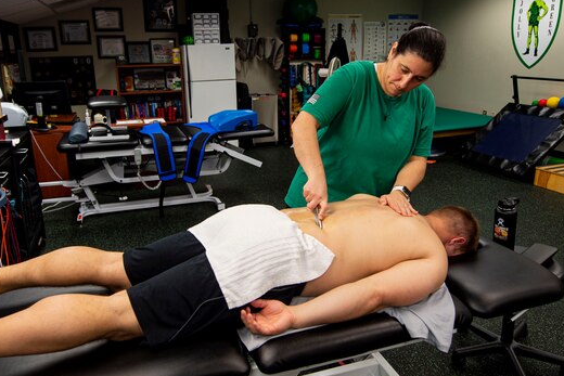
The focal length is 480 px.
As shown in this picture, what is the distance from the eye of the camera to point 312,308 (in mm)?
1192

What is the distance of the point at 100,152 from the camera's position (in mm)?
3413

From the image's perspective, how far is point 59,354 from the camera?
3.72ft

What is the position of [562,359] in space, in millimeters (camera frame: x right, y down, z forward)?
(1109, 679, 1889)

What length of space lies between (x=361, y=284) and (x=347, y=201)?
0.41 metres

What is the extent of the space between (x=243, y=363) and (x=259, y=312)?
0.47 ft

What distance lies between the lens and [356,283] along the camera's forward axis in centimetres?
124

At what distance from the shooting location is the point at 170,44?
6.06 metres

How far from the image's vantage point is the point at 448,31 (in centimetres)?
689

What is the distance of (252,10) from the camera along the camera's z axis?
6410 millimetres

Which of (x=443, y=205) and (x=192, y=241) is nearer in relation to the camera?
(x=192, y=241)

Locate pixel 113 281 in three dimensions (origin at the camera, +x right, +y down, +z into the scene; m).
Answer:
(-0.51, 0.28, 1.41)

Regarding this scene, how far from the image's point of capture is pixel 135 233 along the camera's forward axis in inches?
133

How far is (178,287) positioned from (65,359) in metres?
0.31

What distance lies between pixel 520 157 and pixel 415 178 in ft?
11.7

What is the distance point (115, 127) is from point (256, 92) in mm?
3081

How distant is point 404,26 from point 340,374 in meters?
6.70

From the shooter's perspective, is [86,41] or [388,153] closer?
[388,153]

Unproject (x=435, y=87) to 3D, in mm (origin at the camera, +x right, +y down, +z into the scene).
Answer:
(2299, -1507, 7266)

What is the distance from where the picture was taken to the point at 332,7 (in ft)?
22.3

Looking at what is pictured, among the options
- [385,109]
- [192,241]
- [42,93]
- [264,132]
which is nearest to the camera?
[192,241]

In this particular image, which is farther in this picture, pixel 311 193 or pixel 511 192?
pixel 511 192

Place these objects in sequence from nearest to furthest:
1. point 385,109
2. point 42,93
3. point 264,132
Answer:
point 385,109, point 264,132, point 42,93
